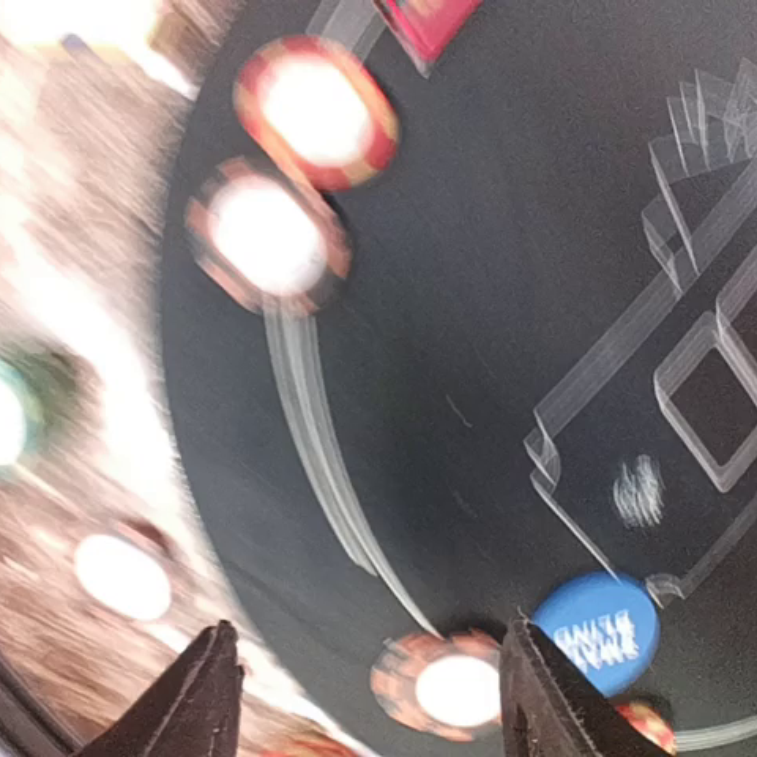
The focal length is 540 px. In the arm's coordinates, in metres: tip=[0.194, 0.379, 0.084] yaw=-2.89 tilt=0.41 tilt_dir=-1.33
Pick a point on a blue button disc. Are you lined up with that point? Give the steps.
Blue button disc: at (598, 619)
Spot straight below the gripper: (371, 538)
Error right in the picture ≈ 0.076 m
Error up in the picture ≈ -0.032 m
Picture right, in the arm's axes = (cos(yaw), sin(yaw)) = (cos(-2.89), sin(-2.89)) = (-0.969, -0.249)
Picture up, in the arm's axes = (-sin(yaw), cos(yaw)) = (0.249, -0.969)
Move = error right × picture right + error up × picture up = 0.076 × (-0.969, -0.249) + (-0.032) × (0.249, -0.969) = (-0.082, 0.012) m
New position = tip + move = (0.194, 0.379) + (-0.082, 0.012) = (0.112, 0.391) m
Distance to move = √((-0.082)² + 0.012²) = 0.083 m
Lined up (within 0.02 m)? 0.083 ≥ 0.02, so no
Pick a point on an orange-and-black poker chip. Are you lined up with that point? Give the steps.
Orange-and-black poker chip: at (254, 79)
Spot straight below the gripper: (371, 538)
Error right in the picture ≈ -0.035 m
Error up in the picture ≈ 0.144 m
Picture right, in the arm's axes = (cos(yaw), sin(yaw)) = (cos(-2.89), sin(-2.89)) = (-0.969, -0.249)
Picture up, in the arm's axes = (-sin(yaw), cos(yaw)) = (0.249, -0.969)
Move = error right × picture right + error up × picture up = -0.035 × (-0.969, -0.249) + 0.144 × (0.249, -0.969) = (0.070, -0.131) m
New position = tip + move = (0.194, 0.379) + (0.070, -0.131) = (0.264, 0.248) m
Distance to move = √(0.070² + (-0.131)²) = 0.149 m
Lined up (within 0.02 m)? 0.149 ≥ 0.02, so no
